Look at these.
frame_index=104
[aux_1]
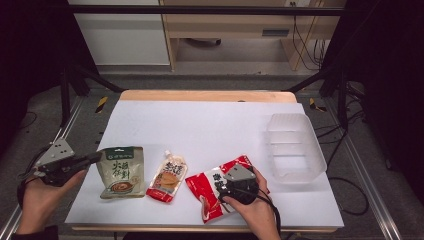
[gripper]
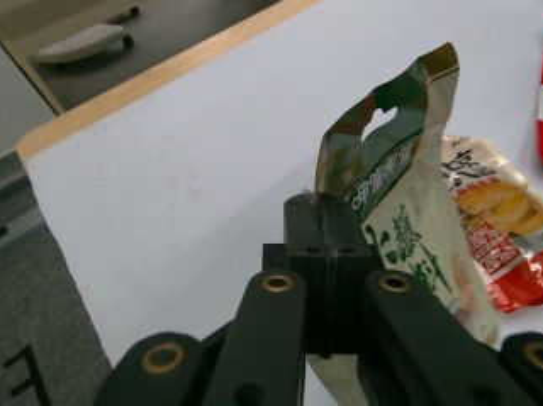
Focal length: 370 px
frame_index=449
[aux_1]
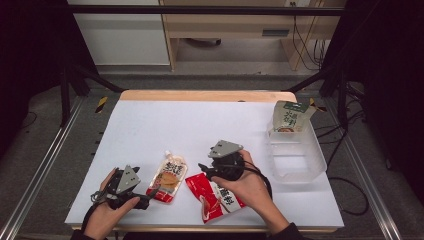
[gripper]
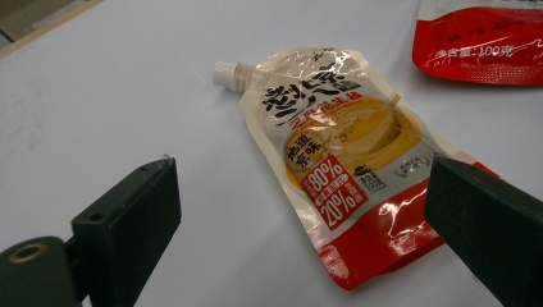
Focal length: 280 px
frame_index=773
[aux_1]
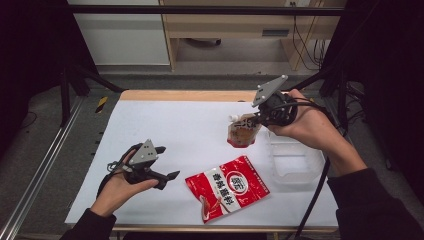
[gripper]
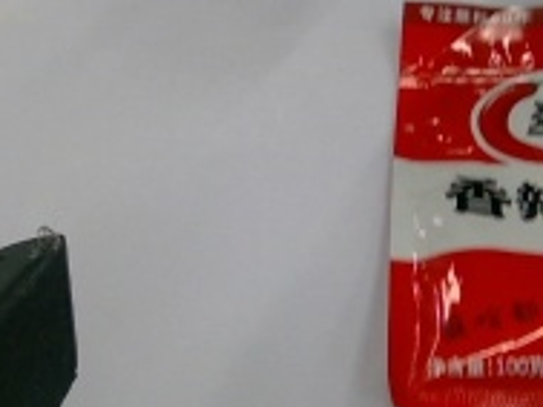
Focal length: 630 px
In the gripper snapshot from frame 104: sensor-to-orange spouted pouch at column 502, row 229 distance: 24.3 cm
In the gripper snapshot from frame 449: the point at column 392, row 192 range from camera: 11.9 cm
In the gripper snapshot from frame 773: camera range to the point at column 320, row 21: 35.7 cm
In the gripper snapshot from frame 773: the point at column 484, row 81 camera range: 30.7 cm
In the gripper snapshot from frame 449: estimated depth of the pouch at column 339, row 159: 13.6 cm
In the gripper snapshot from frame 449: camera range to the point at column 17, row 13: 104.4 cm
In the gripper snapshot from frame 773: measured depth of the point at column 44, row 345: 8.5 cm
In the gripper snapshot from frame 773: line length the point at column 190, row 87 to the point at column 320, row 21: 8.5 cm
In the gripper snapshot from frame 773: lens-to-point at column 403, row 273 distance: 23.6 cm
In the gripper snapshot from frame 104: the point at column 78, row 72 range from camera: 172.5 cm
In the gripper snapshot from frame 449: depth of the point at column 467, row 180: 7.2 cm
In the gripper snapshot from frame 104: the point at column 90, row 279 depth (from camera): 29.6 cm
